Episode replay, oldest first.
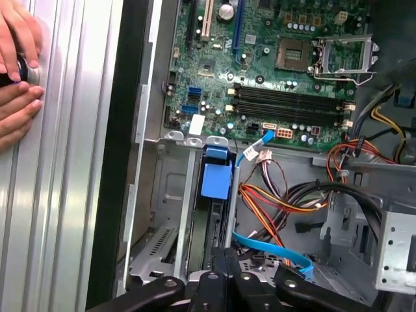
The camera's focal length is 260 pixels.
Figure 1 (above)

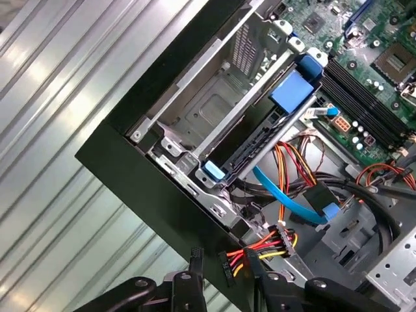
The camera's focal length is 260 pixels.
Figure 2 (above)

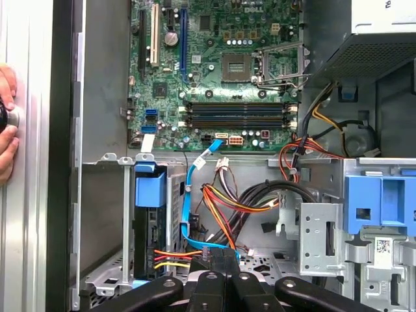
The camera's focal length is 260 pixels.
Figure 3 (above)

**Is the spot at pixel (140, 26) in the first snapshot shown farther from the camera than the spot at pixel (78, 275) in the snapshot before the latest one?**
No.

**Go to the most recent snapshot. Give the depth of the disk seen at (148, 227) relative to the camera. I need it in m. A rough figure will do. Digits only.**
0.23

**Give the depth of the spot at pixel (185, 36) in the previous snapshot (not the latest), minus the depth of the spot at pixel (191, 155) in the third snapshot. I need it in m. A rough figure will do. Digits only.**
-0.20

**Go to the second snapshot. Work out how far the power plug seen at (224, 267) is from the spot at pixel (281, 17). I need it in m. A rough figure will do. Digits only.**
0.31

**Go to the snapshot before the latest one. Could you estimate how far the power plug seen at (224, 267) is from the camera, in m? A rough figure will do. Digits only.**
0.17

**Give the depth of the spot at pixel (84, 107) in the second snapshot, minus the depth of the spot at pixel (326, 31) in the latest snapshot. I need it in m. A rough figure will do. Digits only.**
0.09

